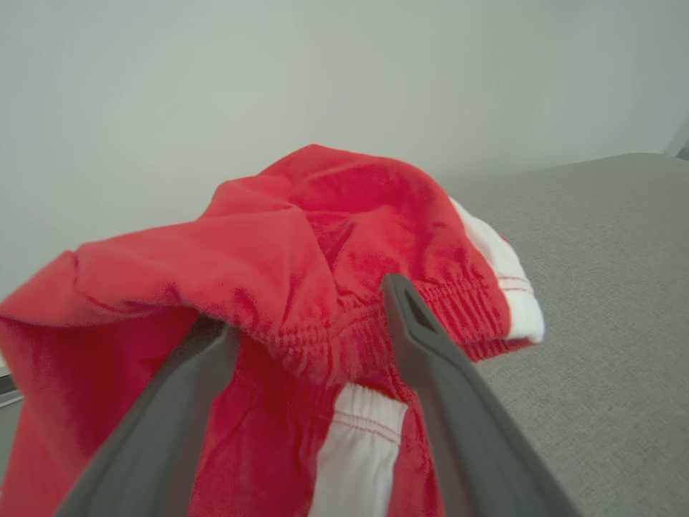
[request] Does point [194, 177] lie beyond 80 cm of the camera?
[reply] Nope.
[request] How far off is point [225, 143] from point [85, 118]?
[reply] 15.3 cm.
[request] If I'm looking through this camera, how far away is point [225, 143]?
[reply] 43.1 cm.
